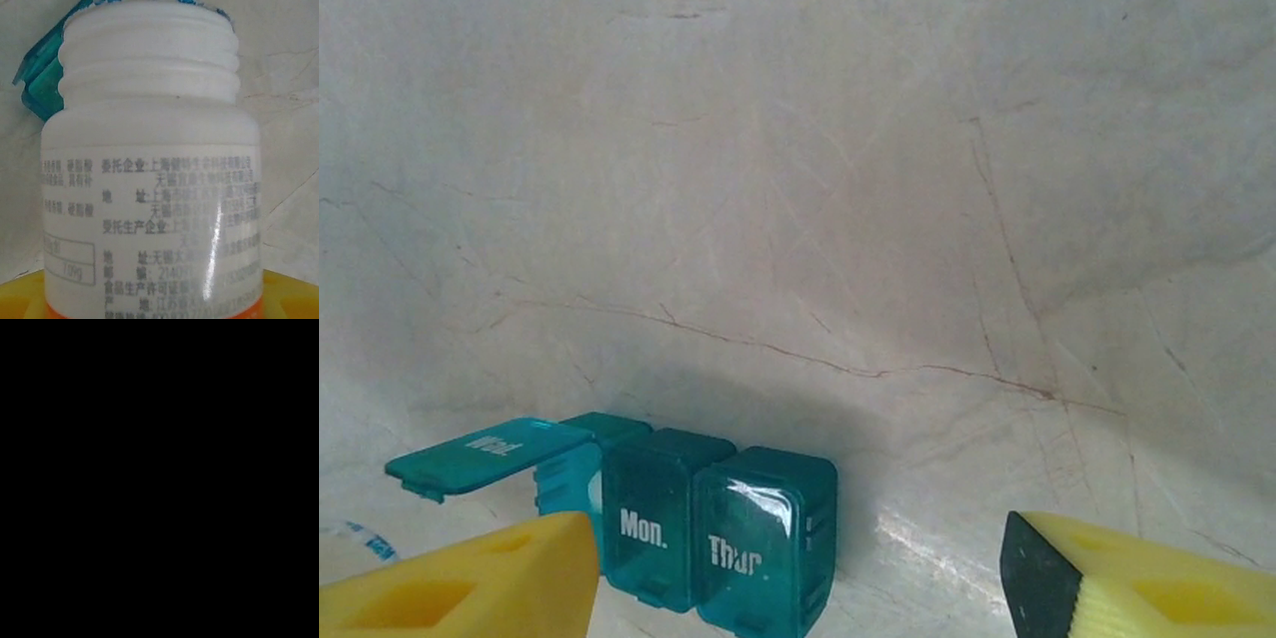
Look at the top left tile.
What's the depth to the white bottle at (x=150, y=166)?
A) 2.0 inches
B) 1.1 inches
A

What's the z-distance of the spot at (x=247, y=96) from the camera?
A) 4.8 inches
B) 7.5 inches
B

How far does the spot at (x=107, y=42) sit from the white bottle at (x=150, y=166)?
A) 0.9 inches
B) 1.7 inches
A

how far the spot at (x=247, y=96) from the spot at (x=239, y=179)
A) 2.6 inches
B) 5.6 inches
B

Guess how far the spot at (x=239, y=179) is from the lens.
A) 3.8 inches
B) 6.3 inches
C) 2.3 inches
C

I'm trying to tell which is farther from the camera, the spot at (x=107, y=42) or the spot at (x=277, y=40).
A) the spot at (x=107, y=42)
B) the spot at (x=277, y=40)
B

